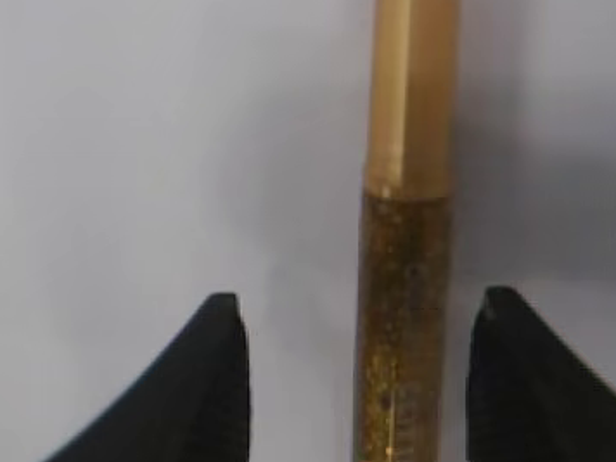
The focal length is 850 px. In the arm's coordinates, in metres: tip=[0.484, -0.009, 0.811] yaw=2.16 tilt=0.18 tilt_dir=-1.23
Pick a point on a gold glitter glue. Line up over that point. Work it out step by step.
Gold glitter glue: at (402, 379)
Where the gripper would land: (362, 284)
Gap right in the picture ≈ 0.007 m
Gap up in the picture ≈ -0.015 m
Picture right, in the arm's axes = (cos(yaw), sin(yaw)) = (cos(2.16), sin(2.16)) = (-0.556, 0.831)
Picture up, in the arm's axes = (-sin(yaw), cos(yaw)) = (-0.831, -0.556)
Move = gap right · picture right + gap up · picture up = 0.007 · (-0.556, 0.831) + (-0.015) · (-0.831, -0.556) = (0.009, 0.014) m
New position = tip + move = (0.484, -0.009) + (0.009, 0.014) = (0.493, 0.005) m
Distance to move = √(0.009² + 0.014²) = 0.017 m
Lined up already (within 0.02 m)? 0.017 < 0.02, so yes
